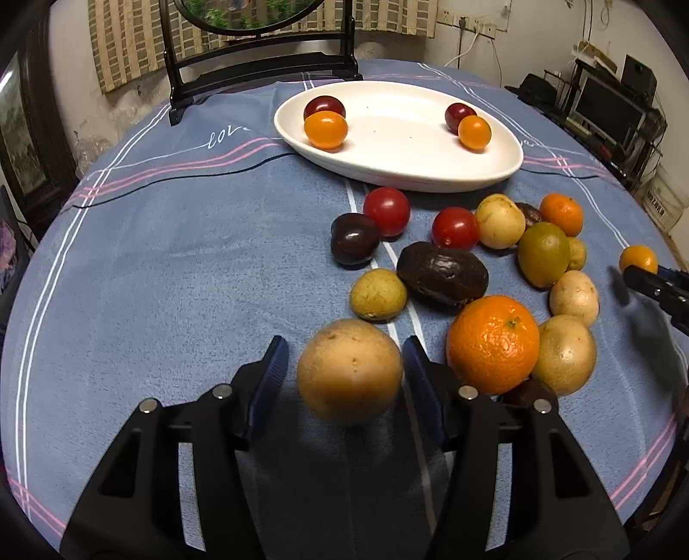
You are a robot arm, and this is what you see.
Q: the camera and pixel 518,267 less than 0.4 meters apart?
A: Yes
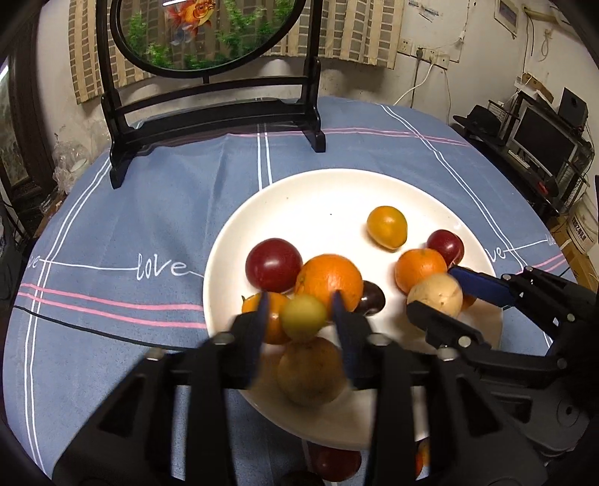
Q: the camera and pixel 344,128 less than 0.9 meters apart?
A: Yes
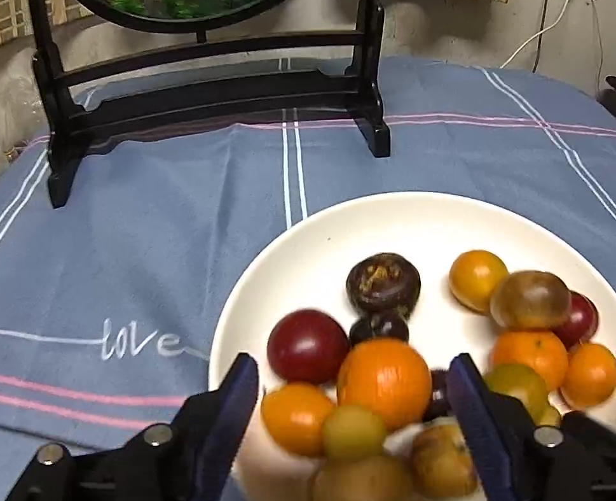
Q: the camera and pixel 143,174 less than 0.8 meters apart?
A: Yes
